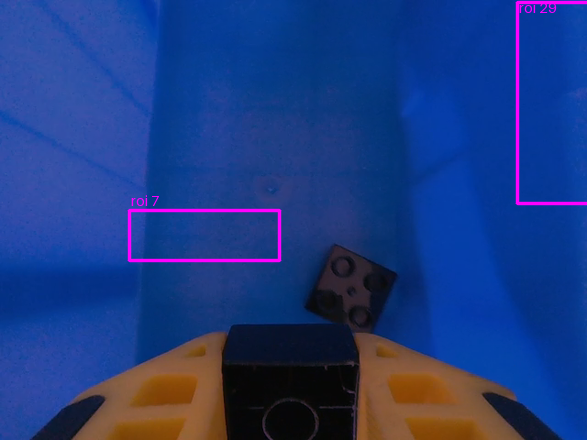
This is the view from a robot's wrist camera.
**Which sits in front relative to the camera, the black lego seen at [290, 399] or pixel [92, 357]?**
the black lego seen at [290, 399]

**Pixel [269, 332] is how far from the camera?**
8.6 cm

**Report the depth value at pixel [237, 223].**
17.9 cm

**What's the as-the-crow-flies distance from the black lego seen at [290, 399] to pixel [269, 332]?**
1.5 cm

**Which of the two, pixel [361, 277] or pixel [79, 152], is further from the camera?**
pixel [361, 277]

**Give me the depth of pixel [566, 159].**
7.8 cm

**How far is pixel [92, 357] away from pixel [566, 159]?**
15.9 cm

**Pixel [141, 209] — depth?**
17.3 cm

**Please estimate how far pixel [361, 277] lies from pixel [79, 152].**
12.1 cm

